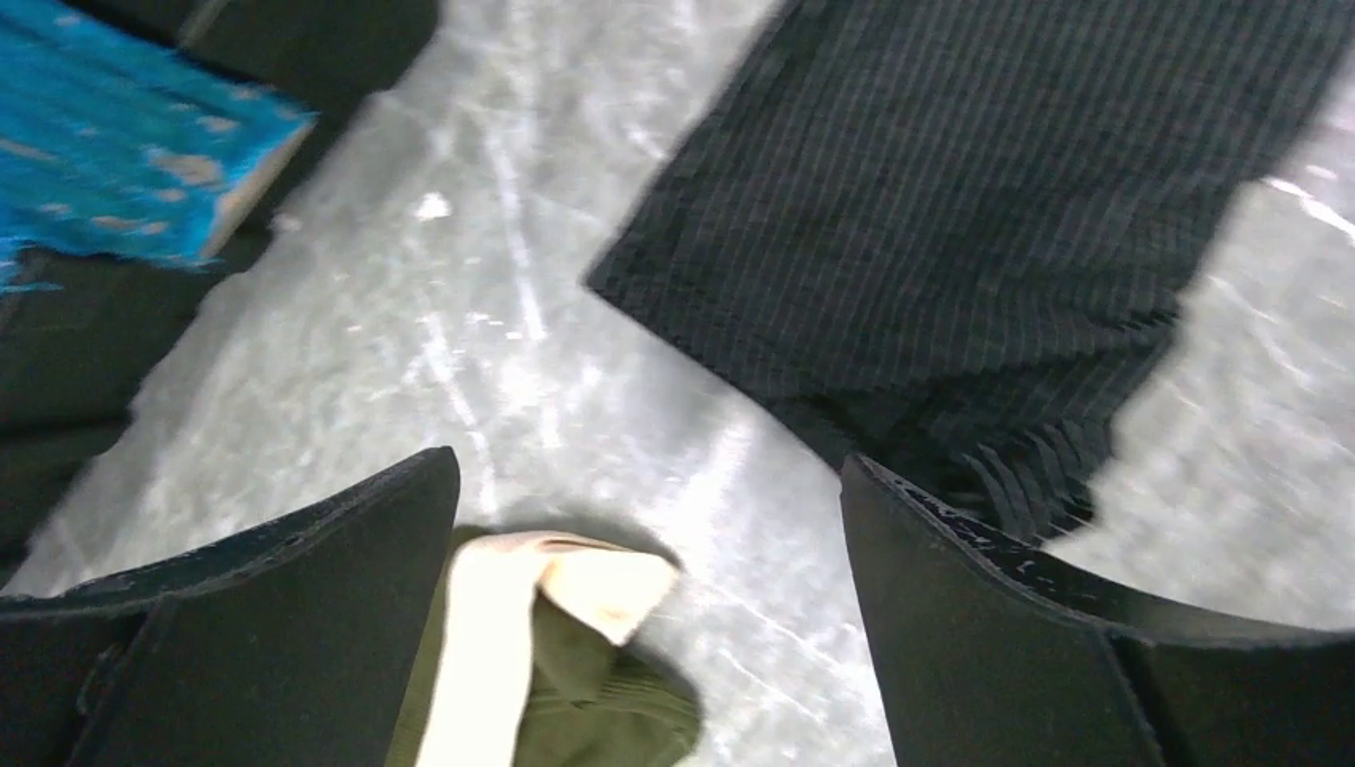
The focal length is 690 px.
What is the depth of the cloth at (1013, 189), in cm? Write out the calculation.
Real size ≈ 16.0 cm
Edge pixels: (752, 46), (1188, 285)
Size in pixels = √((1188 - 752)² + (285 - 46)²) = 497 px
Depth = focal length · real size / size in pixels = 690 · 16.0 / 497 = 22.2 cm
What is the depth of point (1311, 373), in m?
0.216
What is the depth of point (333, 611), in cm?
9.6
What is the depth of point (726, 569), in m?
0.265
